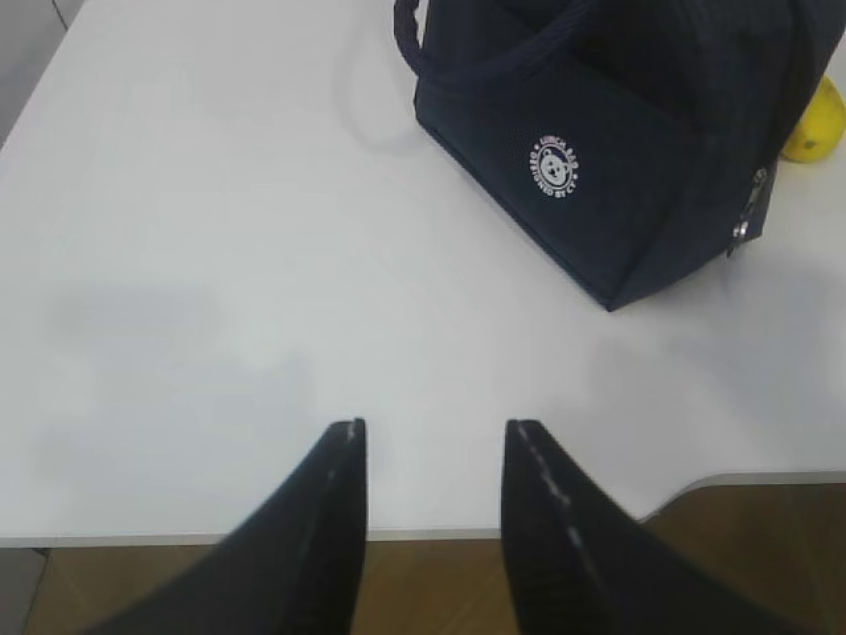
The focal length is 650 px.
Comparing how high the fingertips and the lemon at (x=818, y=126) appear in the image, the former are lower.
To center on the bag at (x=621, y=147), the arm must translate right.
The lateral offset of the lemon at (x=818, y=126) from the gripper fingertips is 23.2 cm right.
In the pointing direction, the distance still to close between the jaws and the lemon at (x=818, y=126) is 30.5 cm.
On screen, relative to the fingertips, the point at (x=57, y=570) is lower.
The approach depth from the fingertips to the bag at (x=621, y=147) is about 19.6 cm.
